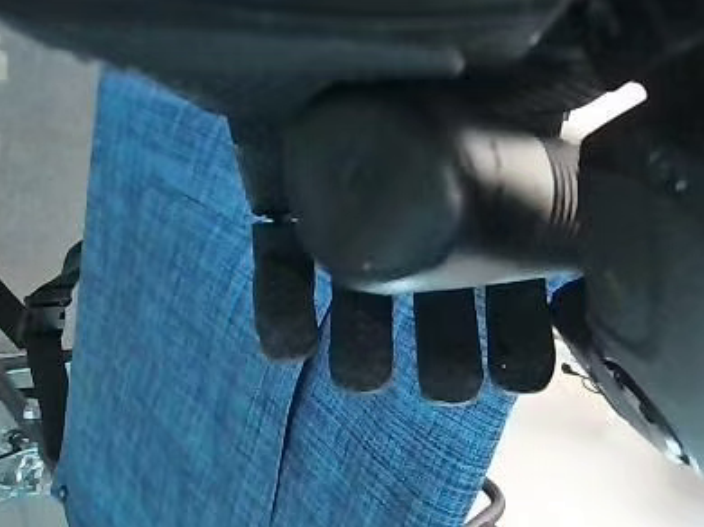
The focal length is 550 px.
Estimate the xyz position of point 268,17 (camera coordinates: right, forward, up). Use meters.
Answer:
(-0.008, 0.054, 0.023)

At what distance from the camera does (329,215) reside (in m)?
0.08

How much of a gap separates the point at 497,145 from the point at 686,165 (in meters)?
0.02

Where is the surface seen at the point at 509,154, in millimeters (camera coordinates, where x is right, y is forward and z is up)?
(21, 71, 14)

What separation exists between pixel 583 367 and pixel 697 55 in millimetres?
56

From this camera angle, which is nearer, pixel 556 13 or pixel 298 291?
pixel 556 13

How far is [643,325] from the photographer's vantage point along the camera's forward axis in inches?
2.50

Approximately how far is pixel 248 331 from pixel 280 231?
187 mm

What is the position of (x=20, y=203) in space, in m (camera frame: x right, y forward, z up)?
(-0.446, 0.810, 0.080)

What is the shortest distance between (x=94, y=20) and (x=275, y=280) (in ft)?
0.27

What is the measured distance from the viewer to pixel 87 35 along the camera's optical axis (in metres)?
0.06

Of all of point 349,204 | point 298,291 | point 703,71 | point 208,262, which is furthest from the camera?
point 208,262

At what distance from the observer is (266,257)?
136 millimetres

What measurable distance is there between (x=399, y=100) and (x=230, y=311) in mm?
266

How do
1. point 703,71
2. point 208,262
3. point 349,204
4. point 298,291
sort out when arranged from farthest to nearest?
point 208,262, point 298,291, point 349,204, point 703,71

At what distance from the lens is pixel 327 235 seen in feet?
0.25

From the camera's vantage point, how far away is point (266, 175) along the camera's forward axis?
0.10 m

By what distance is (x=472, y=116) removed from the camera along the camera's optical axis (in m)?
0.07

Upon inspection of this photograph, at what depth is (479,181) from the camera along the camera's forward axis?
0.07 metres

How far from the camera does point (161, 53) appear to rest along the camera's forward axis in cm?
6.2

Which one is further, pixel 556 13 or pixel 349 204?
pixel 349 204

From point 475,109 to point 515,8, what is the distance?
1.7 cm

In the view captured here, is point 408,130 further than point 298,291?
No
